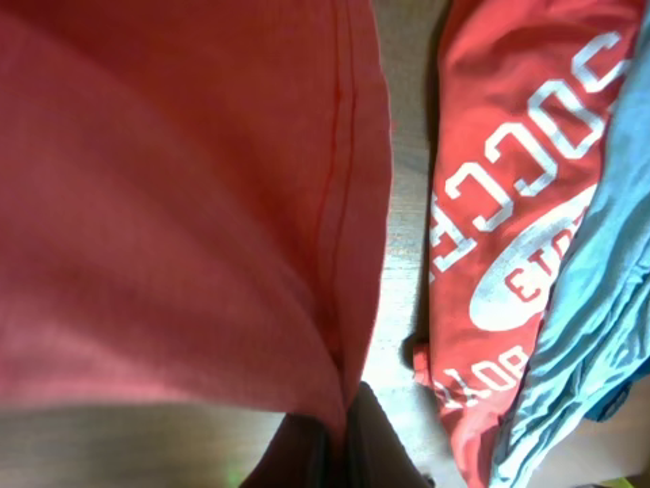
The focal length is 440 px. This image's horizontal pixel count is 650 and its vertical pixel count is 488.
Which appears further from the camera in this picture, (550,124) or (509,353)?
(509,353)

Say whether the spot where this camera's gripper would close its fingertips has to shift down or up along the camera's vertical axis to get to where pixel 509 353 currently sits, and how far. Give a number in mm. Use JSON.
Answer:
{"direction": "down", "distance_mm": 47}

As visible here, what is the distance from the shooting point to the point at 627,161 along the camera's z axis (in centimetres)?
27.2

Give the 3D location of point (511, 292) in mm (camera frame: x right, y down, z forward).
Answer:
(131, 34, 306)

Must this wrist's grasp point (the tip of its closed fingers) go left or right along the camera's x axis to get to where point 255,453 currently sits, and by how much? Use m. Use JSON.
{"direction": "left", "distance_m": 0.060}

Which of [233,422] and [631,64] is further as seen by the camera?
[233,422]

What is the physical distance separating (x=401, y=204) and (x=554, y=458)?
15.07 inches

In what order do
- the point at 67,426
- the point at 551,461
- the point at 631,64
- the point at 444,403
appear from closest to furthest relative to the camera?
1. the point at 631,64
2. the point at 67,426
3. the point at 444,403
4. the point at 551,461

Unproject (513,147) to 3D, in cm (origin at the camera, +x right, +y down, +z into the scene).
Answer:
(12.2, -6.2, 28.0)

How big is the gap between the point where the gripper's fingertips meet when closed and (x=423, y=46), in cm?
24.2

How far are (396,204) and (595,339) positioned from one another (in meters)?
0.185

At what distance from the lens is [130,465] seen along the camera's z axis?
344mm

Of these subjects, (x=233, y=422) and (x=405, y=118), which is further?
(x=233, y=422)

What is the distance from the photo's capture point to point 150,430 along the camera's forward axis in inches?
13.19

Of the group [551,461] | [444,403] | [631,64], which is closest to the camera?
[631,64]

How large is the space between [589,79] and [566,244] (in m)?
0.105

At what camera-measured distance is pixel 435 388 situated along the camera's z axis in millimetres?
360

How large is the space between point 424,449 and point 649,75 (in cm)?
35.7

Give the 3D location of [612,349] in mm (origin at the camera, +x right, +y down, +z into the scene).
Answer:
(234, 85, 350)

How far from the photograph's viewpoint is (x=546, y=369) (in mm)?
334

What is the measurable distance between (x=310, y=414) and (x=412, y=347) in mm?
307

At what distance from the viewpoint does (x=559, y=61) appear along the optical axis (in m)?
0.261

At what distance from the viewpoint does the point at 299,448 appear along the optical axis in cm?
6.4

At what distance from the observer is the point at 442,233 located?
31.4cm

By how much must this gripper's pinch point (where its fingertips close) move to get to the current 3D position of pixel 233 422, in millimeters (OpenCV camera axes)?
(-75, 108, 257)

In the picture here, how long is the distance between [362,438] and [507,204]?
0.263 metres

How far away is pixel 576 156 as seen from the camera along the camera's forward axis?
27.3 cm
